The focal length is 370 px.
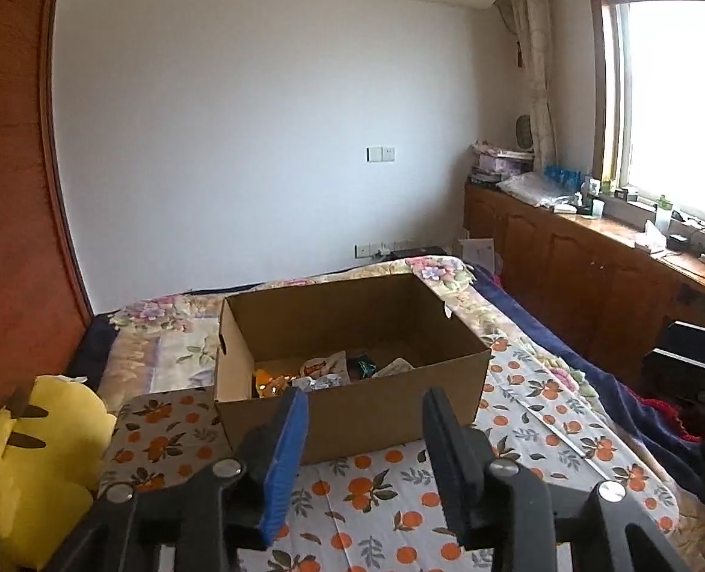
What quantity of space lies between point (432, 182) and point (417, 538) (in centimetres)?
221.8

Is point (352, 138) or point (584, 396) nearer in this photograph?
point (584, 396)

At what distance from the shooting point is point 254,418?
34.4cm

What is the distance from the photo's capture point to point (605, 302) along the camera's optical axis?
1342 millimetres

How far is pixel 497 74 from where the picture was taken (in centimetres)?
205.4

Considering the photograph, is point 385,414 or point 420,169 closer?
point 385,414

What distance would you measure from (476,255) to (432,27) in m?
1.48

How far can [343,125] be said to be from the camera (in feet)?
6.53

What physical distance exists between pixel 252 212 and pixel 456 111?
1413 mm

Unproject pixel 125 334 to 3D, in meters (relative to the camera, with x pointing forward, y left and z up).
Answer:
(1.035, 0.741, -0.151)

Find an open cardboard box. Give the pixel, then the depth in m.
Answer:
(369,416), 0.385 m

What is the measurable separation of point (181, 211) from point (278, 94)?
2.799 ft

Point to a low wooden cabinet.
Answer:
[609,271]

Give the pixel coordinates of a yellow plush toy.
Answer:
(38, 464)

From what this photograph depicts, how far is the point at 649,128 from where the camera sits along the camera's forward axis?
1.35 metres

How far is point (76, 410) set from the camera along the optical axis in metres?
0.50

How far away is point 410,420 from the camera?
1.341ft

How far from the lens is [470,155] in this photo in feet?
7.40

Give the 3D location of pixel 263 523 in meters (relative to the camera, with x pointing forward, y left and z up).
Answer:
(0.064, 0.019, -0.049)

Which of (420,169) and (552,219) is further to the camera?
(420,169)
